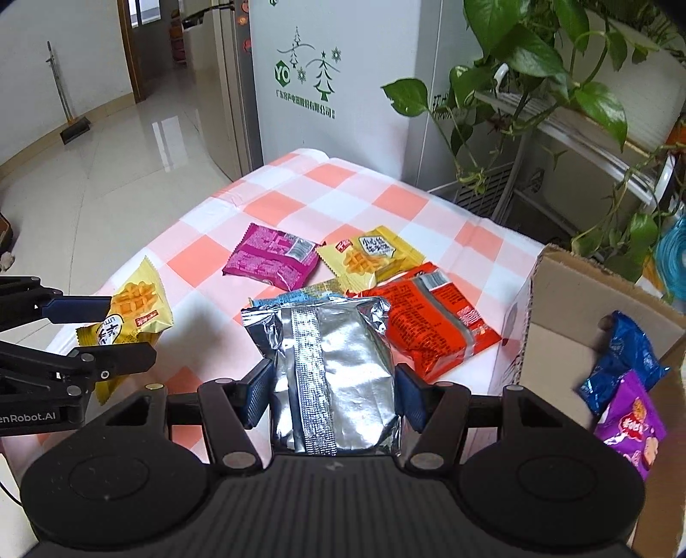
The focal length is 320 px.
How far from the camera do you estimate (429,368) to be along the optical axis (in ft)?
0.672

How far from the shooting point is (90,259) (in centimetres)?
75.4

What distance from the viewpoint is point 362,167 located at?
0.446 m

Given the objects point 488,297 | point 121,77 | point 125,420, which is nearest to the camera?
point 125,420

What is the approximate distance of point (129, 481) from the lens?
0.139ft

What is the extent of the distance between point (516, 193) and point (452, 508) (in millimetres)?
627

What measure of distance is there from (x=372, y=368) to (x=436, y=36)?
380mm

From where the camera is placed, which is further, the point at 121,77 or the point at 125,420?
the point at 121,77

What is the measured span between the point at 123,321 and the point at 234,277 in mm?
137

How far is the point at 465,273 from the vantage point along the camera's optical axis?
30.7 cm

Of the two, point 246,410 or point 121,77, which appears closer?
point 246,410

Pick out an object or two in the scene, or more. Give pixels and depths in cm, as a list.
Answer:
- cardboard box (558,301): 22.0 cm
- red packet (432,320): 22.4 cm
- magenta packet (270,258): 28.8 cm
- silver foil packet (329,368): 12.4 cm
- rack (585,140): 22.3 cm
- checked tablecloth (343,189): 40.2 cm

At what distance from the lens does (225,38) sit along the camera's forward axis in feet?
1.838

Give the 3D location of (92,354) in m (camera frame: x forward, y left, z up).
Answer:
(0.122, 0.118, -0.030)

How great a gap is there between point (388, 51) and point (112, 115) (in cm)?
274.1

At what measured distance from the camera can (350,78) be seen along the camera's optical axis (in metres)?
0.388

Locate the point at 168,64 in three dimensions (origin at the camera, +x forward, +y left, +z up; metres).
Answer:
(3.020, 2.196, 3.052)

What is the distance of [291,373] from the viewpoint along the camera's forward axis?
0.401ft
